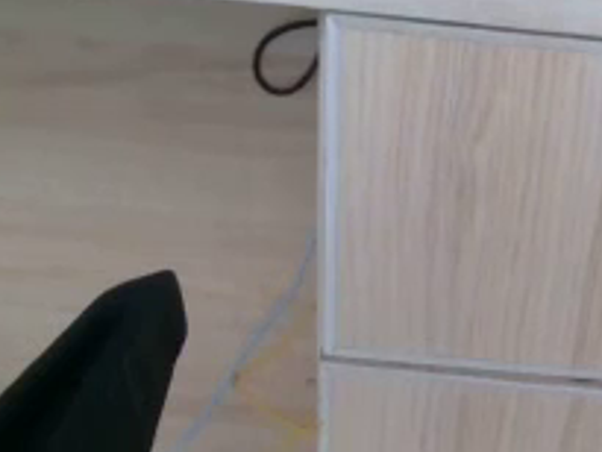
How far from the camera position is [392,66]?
29.6 centimetres

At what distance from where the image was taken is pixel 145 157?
0.879 metres

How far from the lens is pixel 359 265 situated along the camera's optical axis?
33.9 centimetres

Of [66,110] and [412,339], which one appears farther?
[66,110]

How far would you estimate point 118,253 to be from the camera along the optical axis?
0.936 metres

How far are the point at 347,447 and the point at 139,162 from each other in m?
0.534

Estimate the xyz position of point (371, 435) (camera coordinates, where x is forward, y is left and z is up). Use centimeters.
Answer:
(38.5, -2.7, -8.6)

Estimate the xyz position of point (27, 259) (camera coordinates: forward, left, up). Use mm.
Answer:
(960, 252, -37)

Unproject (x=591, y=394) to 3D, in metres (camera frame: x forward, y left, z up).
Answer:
(0.355, -0.111, -0.066)

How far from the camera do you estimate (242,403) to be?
1003mm

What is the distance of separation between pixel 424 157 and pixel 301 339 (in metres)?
0.645

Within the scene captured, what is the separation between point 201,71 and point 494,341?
0.528 metres

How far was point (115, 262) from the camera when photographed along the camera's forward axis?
94.1 centimetres

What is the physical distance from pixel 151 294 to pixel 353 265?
0.217m

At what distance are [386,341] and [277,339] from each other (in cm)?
60.1

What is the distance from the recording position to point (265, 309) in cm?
93.6

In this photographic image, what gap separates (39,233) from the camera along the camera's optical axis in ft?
3.088

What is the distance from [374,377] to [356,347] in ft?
0.052

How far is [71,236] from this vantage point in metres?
0.936
